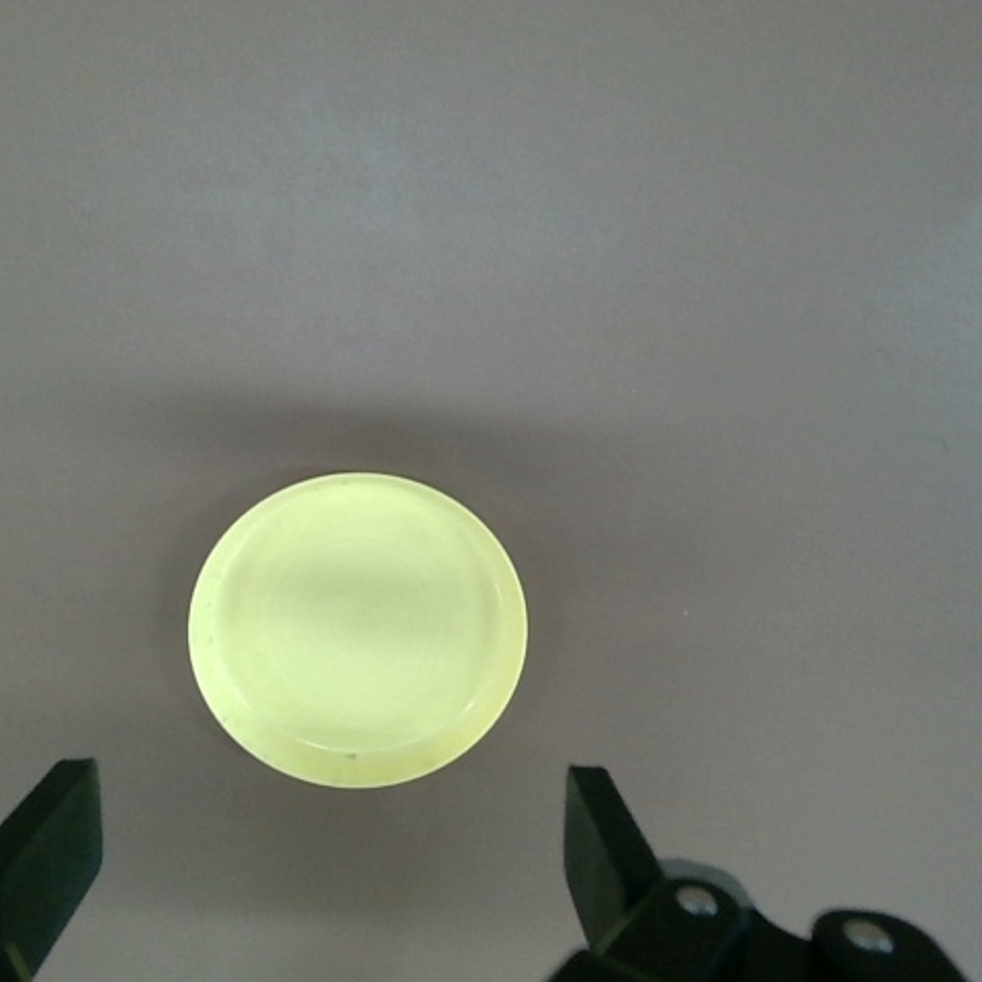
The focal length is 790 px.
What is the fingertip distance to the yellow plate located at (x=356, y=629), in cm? Around 28.7 cm, I'd say.
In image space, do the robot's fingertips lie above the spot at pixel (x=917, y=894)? Yes.
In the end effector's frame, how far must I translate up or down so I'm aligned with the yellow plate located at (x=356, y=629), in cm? It's 5.0 cm down in the gripper's frame.
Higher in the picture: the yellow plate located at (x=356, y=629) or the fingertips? The yellow plate located at (x=356, y=629) is higher in the picture.
